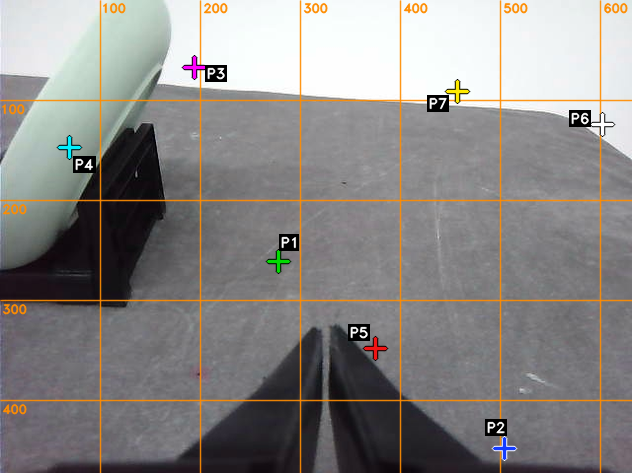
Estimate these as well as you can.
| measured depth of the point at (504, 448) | 23 cm |
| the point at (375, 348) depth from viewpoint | 27 cm |
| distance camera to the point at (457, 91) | 68 cm |
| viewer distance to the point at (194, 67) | 66 cm |
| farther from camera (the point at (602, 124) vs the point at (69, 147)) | The point at (602, 124) |
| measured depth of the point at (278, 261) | 34 cm |
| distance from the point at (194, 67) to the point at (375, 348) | 55 cm |
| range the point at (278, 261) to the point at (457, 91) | 48 cm |
